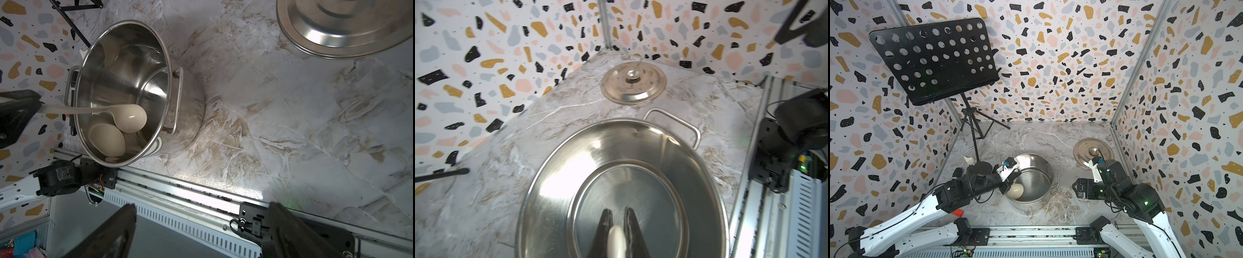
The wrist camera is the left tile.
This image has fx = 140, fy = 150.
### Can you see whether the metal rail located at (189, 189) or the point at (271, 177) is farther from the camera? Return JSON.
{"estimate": "metal rail located at (189, 189)"}

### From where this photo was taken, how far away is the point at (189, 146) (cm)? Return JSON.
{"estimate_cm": 39.6}

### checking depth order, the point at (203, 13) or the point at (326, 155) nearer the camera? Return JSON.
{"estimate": "point at (326, 155)"}

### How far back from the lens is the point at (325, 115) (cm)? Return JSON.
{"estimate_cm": 28.4}

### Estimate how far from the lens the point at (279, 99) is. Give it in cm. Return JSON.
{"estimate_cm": 31.6}

